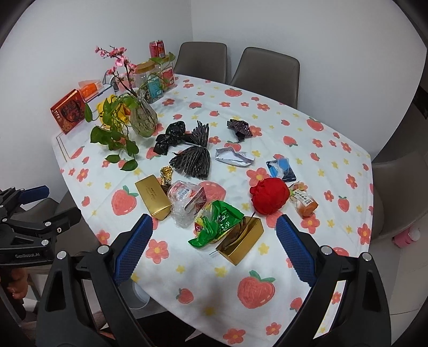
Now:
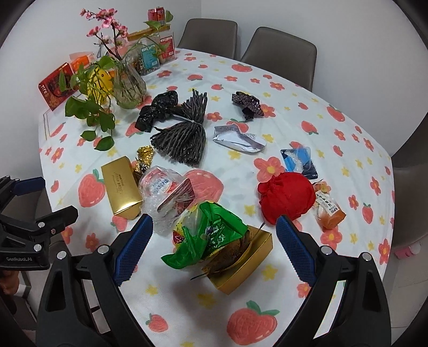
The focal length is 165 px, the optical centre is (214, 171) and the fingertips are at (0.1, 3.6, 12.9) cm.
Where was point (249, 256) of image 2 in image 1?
[247, 234]
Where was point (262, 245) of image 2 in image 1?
[254, 226]
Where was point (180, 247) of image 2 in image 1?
[200, 233]
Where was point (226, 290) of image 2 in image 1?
[234, 262]
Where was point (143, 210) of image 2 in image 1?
[174, 210]
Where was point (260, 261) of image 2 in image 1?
[256, 240]
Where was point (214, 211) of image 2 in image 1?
[222, 205]
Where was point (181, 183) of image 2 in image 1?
[198, 190]
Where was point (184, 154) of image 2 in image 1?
[196, 171]
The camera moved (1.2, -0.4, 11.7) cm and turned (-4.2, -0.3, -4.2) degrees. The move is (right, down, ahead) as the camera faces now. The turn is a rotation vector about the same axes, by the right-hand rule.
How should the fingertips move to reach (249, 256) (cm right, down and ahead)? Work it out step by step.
Same point in image 1: (247, 234)
Lens distortion: too large to triangulate
Estimated depth ≈ 18.0 cm
Right of the camera ≈ 4.4 cm
Down from the camera ≈ 10.5 cm
Offset = (right, down, depth) - fingertips = (4.4, 10.5, 18.0) - (0.1, 3.6, 12.9) = (4.3, 6.9, 5.1) cm
Would closing now pinch that exact spot? no
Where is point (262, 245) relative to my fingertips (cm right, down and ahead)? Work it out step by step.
Same point in image 1: (254, 226)
Lens distortion: too large to triangulate
Estimated depth ≈ 18.8 cm
Right of the camera ≈ 6.2 cm
Down from the camera ≈ 9.4 cm
Offset = (right, down, depth) - fingertips = (6.2, 9.4, 18.8) - (0.1, 3.6, 12.9) = (6.1, 5.8, 5.9) cm
Would closing now pinch that exact spot? no
